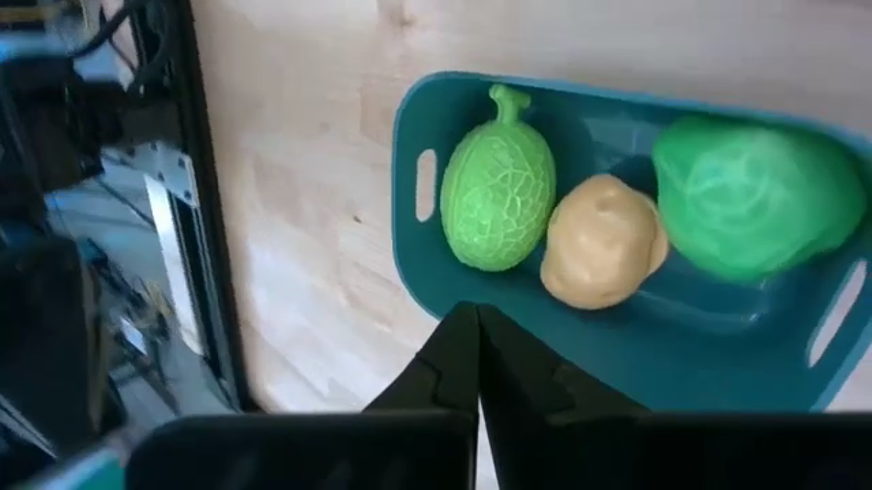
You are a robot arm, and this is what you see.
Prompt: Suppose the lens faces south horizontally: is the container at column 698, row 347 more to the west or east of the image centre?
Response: west

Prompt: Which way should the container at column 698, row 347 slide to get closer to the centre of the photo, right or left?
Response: left

